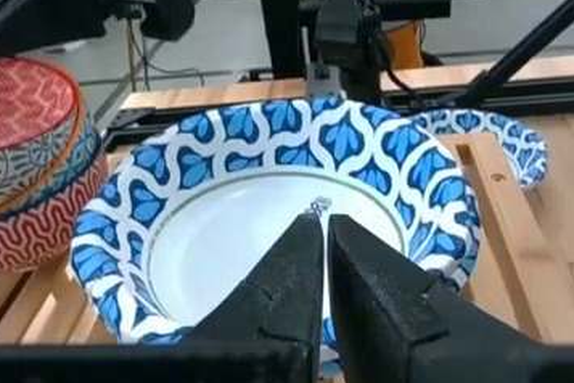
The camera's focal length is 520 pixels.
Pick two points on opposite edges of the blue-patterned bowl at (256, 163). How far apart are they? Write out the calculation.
Real size ≈ 17.6 cm
Opposite edges: (73, 249), (461, 175)
Size in pixels = √((461 - 73)² + (249 - 175)²) = 395 px
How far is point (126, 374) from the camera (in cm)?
3.5
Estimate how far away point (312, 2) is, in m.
1.060
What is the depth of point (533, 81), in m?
0.745
